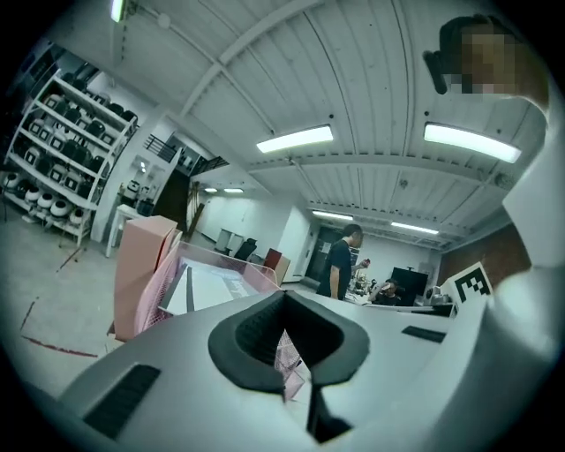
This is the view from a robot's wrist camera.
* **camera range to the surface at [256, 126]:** 197.2 centimetres
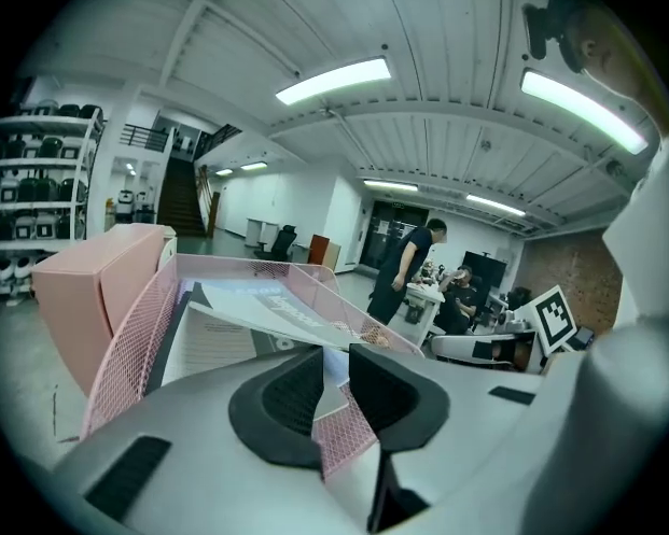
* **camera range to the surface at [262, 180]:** 407.4 centimetres
